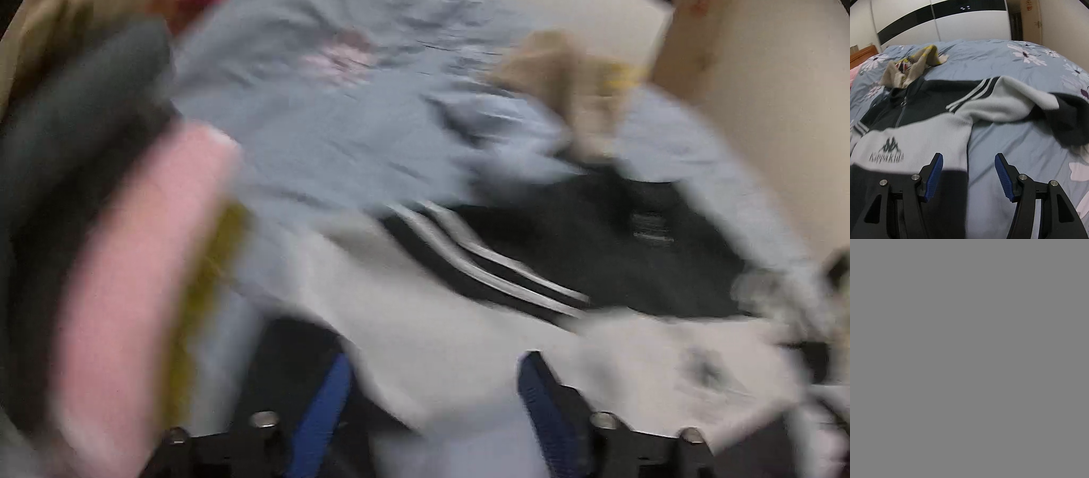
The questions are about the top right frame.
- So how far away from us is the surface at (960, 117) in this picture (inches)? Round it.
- 9 inches.
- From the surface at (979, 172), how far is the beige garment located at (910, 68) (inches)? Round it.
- 21 inches.
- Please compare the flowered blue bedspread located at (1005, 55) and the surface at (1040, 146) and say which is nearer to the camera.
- The surface at (1040, 146).
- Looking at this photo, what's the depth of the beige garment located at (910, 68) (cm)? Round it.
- 45 centimeters.
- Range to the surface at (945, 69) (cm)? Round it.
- 47 centimeters.
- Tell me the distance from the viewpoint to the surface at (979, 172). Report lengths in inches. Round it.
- 6 inches.
